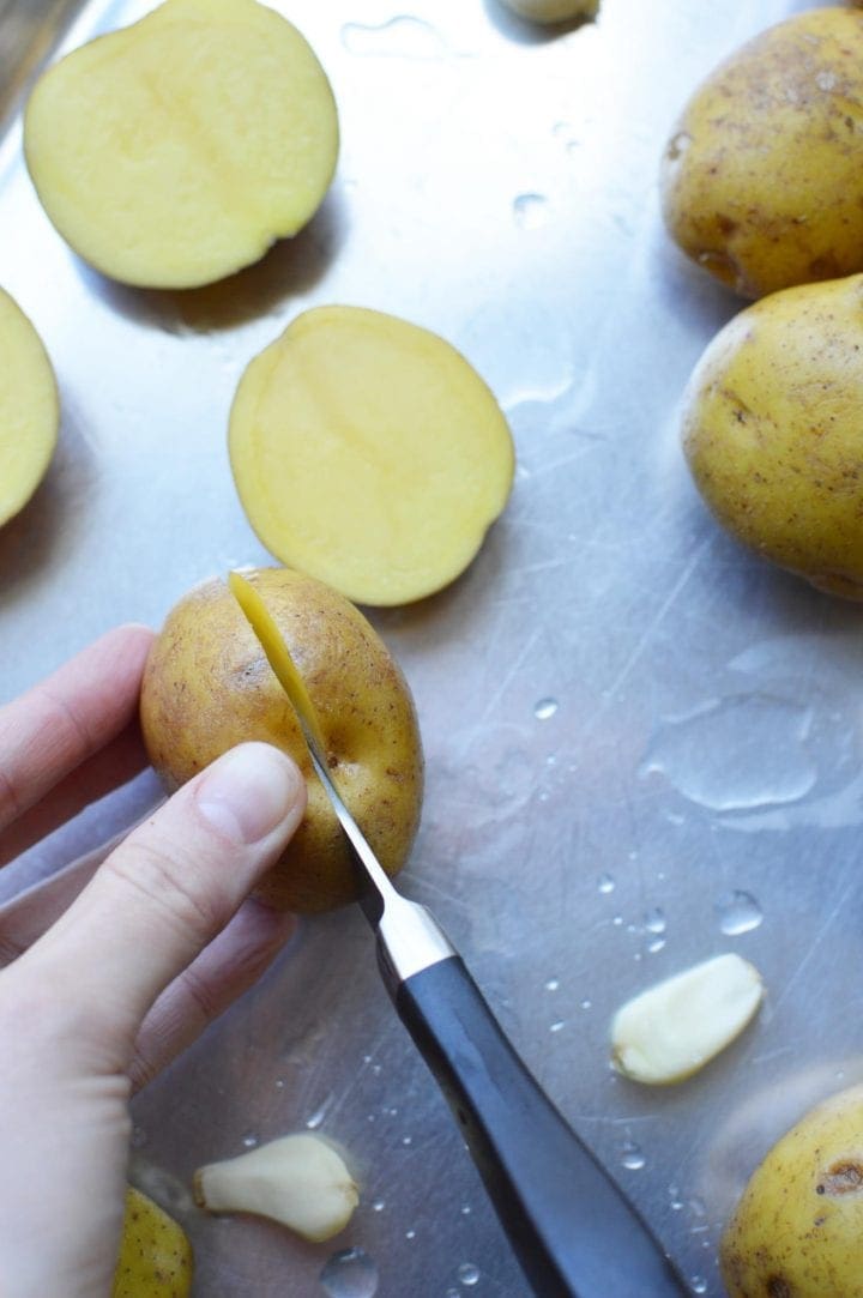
Question: How far off is the peeled garlic clove @ (284, 1185) from the whole yellow potato @ (253, 706)?
Answer: 98 mm.

Question: Are the camera and the potato half with cut side up @ (370, 454) more than 200 mm apart? (Y/N)
Answer: Y.

Question: What's the range from the camera to the whole yellow potato @ (253, 706)?
Answer: 332 mm.

Question: Depth estimate for the peeled garlic clove @ (284, 1185), please.
Answer: 370 mm.

Question: How far does the surface at (696, 221) lie from the point of view of this shot?
Answer: 388 mm.

Question: Camera-to-surface at (291, 195) range?
Answer: 408 mm.

Question: depth of the surface at (647, 481)
Answer: 411 mm.

Question: From where this photo was taken, how far away is the surface at (789, 148)?
Answer: 375 mm.

